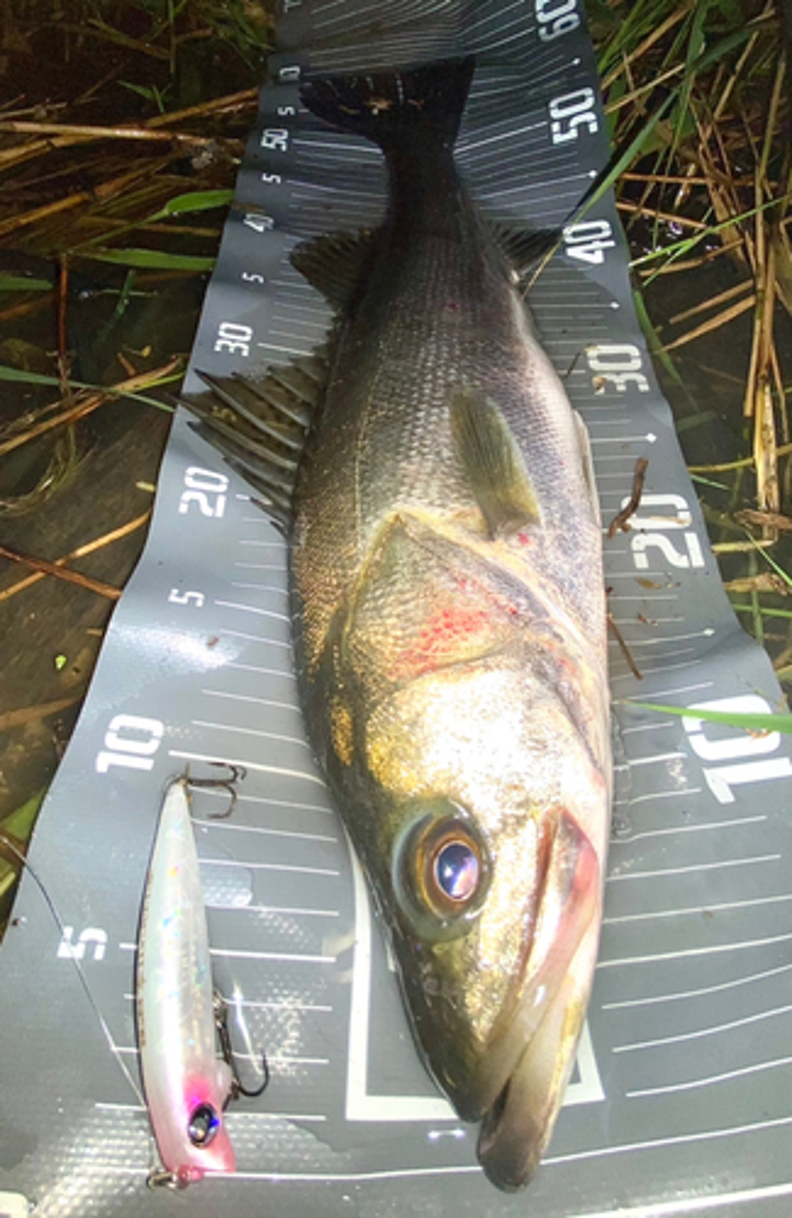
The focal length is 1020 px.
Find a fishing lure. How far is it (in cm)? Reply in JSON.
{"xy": [181, 1004], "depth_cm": 25.3}
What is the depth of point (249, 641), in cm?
31.2
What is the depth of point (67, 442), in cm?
35.7
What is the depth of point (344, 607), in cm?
26.9
